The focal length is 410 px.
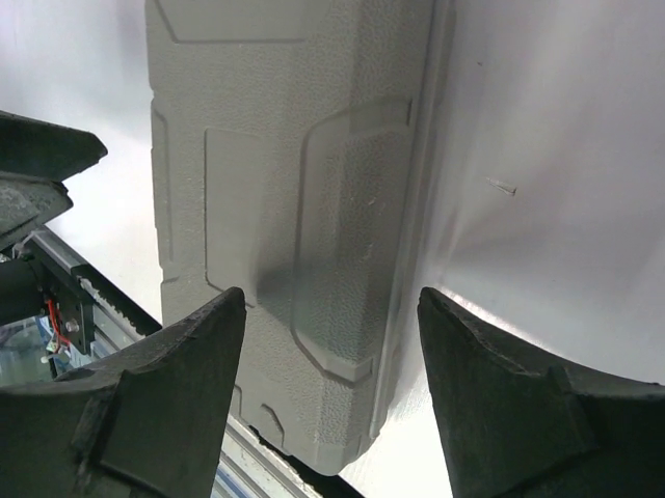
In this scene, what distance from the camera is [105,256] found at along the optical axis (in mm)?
334

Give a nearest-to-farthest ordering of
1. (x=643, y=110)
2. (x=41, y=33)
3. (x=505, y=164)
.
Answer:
1. (x=643, y=110)
2. (x=505, y=164)
3. (x=41, y=33)

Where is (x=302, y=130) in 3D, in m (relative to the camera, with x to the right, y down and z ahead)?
(-0.010, -0.036, 0.122)

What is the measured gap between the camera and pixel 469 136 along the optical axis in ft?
0.455

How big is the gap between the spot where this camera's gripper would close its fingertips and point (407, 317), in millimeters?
40

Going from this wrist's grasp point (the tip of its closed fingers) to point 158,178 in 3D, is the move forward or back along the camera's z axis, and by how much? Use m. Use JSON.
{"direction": "forward", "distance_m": 0.025}

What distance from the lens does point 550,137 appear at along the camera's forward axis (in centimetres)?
12.4

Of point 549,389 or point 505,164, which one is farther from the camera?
point 505,164

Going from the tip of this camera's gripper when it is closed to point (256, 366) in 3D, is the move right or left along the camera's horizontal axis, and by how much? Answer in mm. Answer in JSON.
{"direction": "left", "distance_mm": 30}

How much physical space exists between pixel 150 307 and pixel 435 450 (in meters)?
0.231

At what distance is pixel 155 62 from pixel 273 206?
80mm

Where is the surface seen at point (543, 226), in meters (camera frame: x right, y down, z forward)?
(0.068, -0.007, 0.131)

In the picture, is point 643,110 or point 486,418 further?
point 643,110

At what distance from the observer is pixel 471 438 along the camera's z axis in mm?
93

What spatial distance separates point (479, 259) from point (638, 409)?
104mm

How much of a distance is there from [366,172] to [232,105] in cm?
5.7

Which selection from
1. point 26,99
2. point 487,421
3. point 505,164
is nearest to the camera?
point 487,421

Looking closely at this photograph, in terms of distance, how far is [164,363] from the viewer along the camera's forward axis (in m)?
0.080

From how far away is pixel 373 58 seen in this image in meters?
0.104

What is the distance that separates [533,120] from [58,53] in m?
0.342

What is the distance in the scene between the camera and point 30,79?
34.4 centimetres

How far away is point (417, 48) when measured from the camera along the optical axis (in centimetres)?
10.5

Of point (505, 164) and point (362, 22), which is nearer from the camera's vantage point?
point (362, 22)

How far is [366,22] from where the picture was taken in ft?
0.337

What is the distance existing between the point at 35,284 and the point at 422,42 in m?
0.446

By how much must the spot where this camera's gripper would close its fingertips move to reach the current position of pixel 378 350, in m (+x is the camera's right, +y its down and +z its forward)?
(0.016, 0.016, -0.018)

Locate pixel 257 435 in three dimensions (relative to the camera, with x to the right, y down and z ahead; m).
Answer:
(-0.050, 0.118, 0.256)
